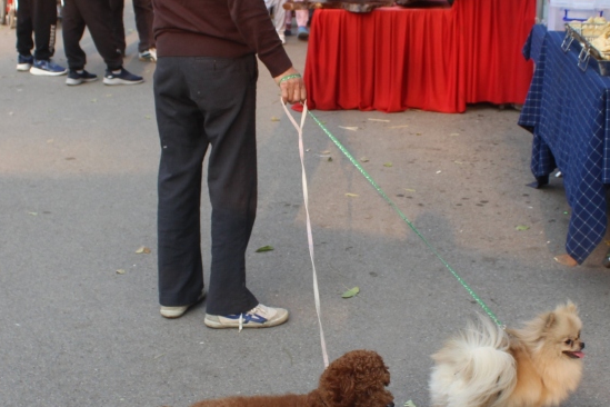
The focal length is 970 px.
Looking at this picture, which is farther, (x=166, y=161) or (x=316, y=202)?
(x=316, y=202)

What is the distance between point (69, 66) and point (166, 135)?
5.72m

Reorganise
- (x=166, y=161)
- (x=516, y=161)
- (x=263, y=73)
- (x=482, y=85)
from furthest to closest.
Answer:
(x=263, y=73) > (x=482, y=85) > (x=516, y=161) > (x=166, y=161)

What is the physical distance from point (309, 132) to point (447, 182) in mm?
1771

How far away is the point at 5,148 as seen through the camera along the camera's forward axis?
292 inches

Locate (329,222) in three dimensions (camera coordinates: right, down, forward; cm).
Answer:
(15, 11, 578)

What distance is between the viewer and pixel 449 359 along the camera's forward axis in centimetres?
332

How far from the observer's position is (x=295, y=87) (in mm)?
3704

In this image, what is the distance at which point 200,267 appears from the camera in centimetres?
453

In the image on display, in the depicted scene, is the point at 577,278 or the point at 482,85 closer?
the point at 577,278

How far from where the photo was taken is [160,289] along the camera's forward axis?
4.50 m

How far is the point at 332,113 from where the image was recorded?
838cm

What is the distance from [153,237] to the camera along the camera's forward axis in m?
5.57

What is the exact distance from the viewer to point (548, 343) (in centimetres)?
342

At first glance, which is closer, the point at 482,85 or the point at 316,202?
the point at 316,202

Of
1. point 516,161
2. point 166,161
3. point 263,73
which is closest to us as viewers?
point 166,161

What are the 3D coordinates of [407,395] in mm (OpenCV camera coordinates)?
(406, 758, 3854)

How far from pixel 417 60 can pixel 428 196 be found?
8.01ft

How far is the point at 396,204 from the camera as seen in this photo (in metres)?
6.05

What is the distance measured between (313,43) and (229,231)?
4.34 metres

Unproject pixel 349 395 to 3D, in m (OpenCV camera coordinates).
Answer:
(0.13, 0.54, 2.77)

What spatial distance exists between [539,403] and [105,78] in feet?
23.3

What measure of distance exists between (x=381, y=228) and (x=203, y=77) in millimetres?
2039
